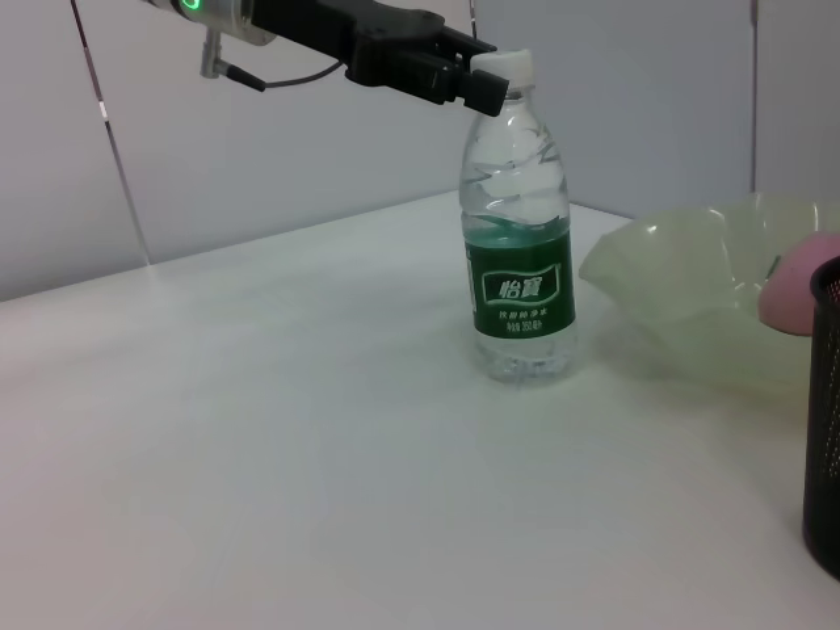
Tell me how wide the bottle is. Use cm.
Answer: 5.8 cm.
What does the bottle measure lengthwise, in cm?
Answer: 17.4 cm.
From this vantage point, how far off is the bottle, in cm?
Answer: 41.5 cm.
